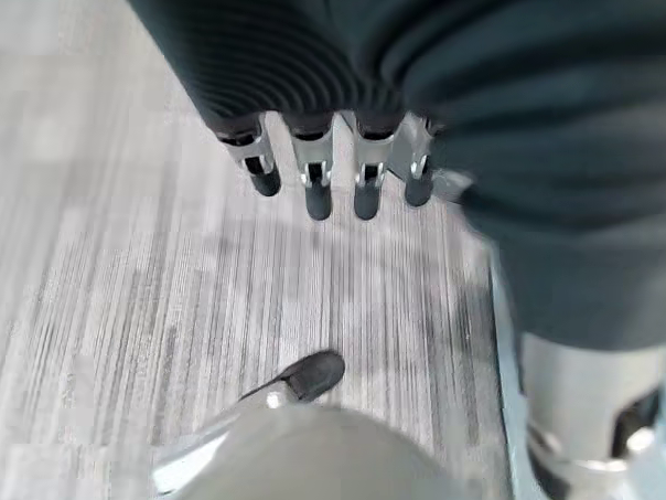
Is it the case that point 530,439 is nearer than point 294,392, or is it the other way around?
point 530,439

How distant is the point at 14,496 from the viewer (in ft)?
1.37

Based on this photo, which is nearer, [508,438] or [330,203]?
[330,203]

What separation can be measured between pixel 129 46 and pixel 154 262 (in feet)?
1.32

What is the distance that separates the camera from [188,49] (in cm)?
7.0

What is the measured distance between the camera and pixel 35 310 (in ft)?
1.60

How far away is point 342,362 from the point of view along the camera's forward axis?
20.27 inches

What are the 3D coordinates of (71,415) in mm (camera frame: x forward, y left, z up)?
(457, 345, -219)

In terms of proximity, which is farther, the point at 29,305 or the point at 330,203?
the point at 29,305

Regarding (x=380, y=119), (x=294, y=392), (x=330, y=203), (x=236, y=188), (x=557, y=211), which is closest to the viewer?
(x=557, y=211)

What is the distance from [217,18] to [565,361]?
0.11 m

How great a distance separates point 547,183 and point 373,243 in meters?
0.53

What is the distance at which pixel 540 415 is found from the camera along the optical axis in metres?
0.10

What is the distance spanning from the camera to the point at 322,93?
0.261 feet

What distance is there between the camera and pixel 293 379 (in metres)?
0.48

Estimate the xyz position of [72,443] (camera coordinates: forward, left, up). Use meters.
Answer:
(0.448, 0.339, -0.252)

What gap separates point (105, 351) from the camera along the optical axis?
1.594 feet

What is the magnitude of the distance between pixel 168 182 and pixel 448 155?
1.929 ft

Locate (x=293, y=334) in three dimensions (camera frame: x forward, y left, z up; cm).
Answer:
(52.4, 6.0, -13.1)

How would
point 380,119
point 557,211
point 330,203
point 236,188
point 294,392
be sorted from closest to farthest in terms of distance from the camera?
point 557,211 < point 380,119 < point 330,203 < point 294,392 < point 236,188

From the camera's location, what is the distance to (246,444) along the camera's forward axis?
25.2cm

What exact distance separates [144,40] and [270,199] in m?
0.38

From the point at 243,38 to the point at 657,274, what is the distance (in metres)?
0.09
